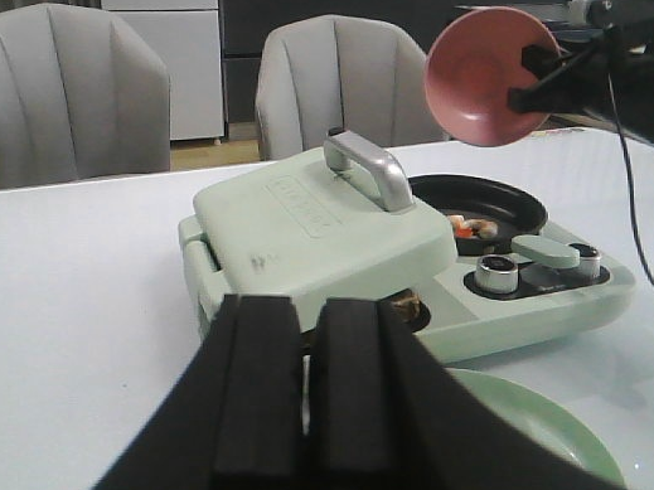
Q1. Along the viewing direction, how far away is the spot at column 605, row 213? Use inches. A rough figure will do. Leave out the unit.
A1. 32

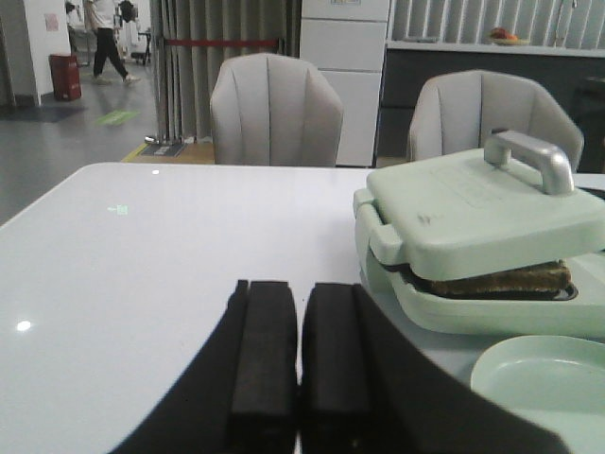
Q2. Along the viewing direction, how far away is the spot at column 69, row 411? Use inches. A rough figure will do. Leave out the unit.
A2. 13

